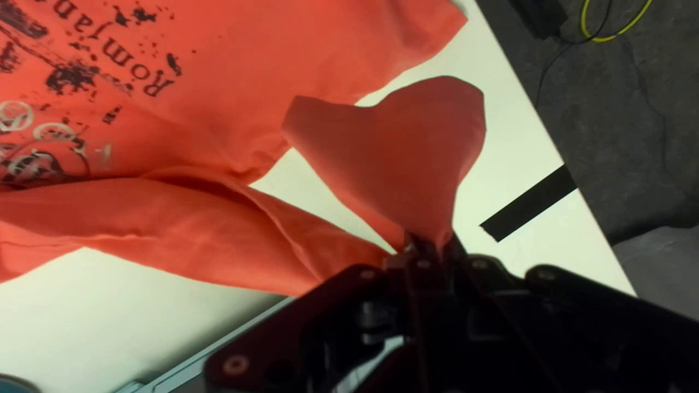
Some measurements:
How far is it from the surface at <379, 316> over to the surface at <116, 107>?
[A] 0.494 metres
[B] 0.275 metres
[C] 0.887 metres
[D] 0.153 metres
[B] 0.275 metres
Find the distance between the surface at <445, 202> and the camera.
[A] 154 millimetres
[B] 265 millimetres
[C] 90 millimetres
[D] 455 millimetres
[A] 154 millimetres
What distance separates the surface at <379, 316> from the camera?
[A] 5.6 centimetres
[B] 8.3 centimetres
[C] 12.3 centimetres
[C] 12.3 centimetres
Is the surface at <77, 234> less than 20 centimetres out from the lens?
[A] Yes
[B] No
[B] No
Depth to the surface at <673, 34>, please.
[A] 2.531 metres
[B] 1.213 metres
[B] 1.213 metres
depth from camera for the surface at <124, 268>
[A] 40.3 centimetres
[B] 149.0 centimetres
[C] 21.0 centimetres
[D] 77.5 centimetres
[A] 40.3 centimetres
